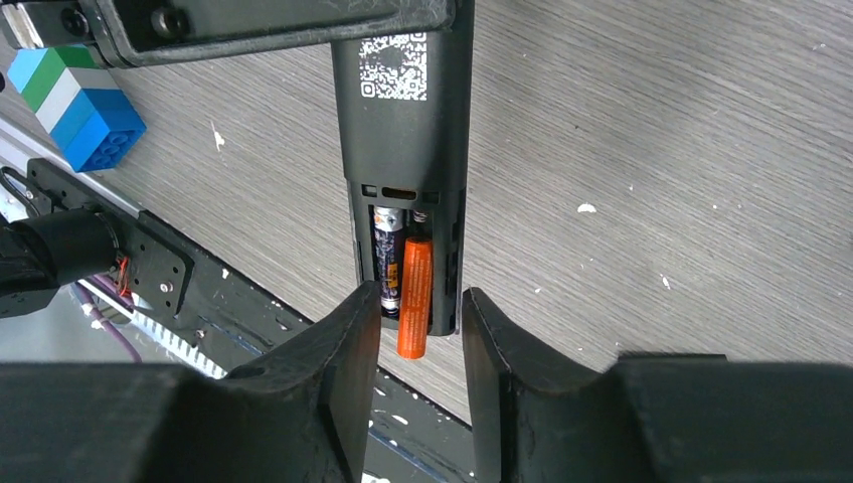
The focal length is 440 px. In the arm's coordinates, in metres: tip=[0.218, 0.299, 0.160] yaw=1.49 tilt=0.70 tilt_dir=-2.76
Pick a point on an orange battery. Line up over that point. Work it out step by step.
Orange battery: pixel (415, 302)
Spot straight below the gripper: (420, 292)
Offset right in the picture ≈ -0.001 m
Offset up in the picture ≈ -0.003 m
Picture right, in the arm's axes = (cos(yaw), sin(yaw)) = (cos(1.49), sin(1.49)) = (0.081, 0.997)
Picture up, in the arm's axes = (-sin(yaw), cos(yaw)) = (-0.997, 0.081)
Move = offset right × picture right + offset up × picture up = -0.001 × (0.081, 0.997) + (-0.003) × (-0.997, 0.081) = (0.003, -0.001) m
Goal = tip + move = (0.218, 0.299) + (0.003, -0.001) = (0.221, 0.298) m
Distance to move = √(0.003² + (-0.001)²) = 0.003 m
Lined up before the move (within 0.02 m)? 0.003 < 0.02, so yes
